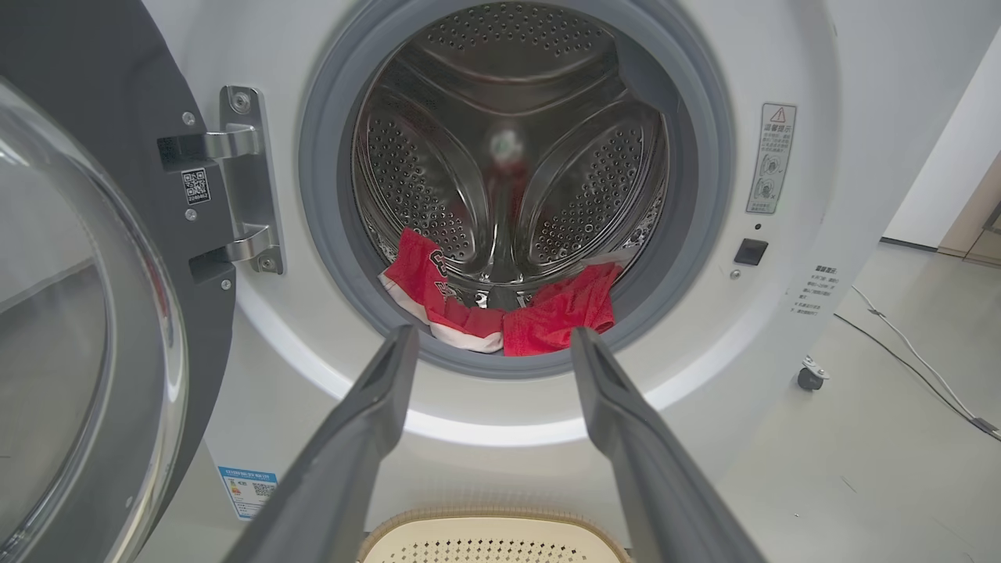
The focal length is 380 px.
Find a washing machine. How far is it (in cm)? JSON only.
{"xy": [693, 138], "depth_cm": 25.6}
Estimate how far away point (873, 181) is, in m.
0.254
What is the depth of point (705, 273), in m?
0.304
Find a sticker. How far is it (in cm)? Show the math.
Pixel: (776, 112)
Endpoints: (762, 213), (780, 105)
Apparent size = √((780 - 762)² + (213 - 105)²) = 109 px
Real size ≈ 7.3 cm
Distance = focal length · real size / apparent size = 380 · 7.3 / 109 = 25.4 cm
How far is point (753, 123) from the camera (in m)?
0.247
